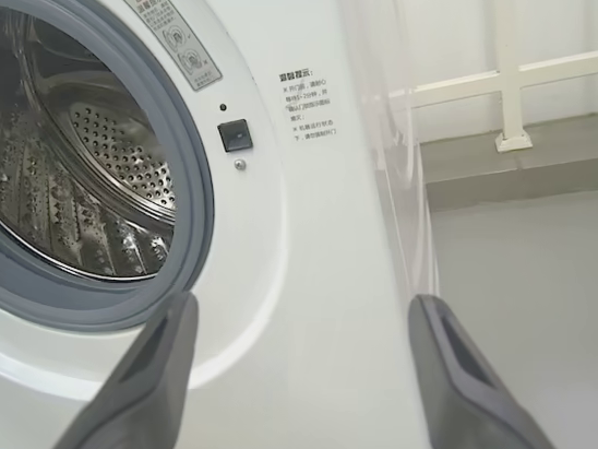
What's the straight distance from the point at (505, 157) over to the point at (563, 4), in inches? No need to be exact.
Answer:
12 inches
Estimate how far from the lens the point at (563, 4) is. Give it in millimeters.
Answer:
1025 millimeters
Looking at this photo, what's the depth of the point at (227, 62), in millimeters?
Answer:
342 millimeters
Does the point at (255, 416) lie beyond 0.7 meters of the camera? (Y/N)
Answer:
N
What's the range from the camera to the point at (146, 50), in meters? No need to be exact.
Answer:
0.35 meters
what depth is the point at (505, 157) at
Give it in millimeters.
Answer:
1122 millimeters
